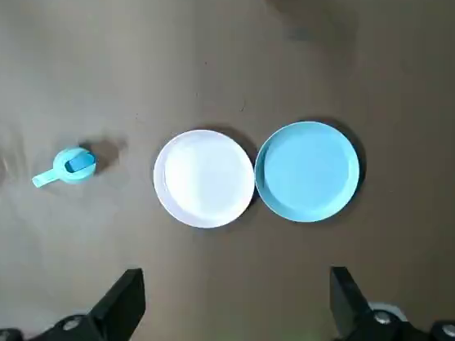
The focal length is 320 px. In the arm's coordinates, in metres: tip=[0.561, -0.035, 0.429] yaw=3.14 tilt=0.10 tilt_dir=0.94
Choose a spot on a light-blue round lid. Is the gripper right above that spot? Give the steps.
Light-blue round lid: at (307, 164)
Where the gripper would land: (266, 145)
Offset right in the picture ≈ 0.074 m
Offset up in the picture ≈ -0.036 m
Picture right, in the arm's axes = (cos(yaw), sin(yaw)) = (cos(3.14), sin(3.14)) = (-1.000, 0.002)
Picture up, in the arm's axes = (-sin(yaw), cos(yaw)) = (-0.002, -1.000)
Move = offset right × picture right + offset up × picture up = 0.074 × (-1.000, 0.002) + (-0.036) × (-0.002, -1.000) = (-0.074, 0.036) m
Target = tip + move = (0.561, -0.035) + (-0.074, 0.036) = (0.487, 0.001) m
Distance to move = √((-0.074)² + 0.036²) = 0.082 m
Lined up (within 0.02 m)? 0.082 ≥ 0.02, so no
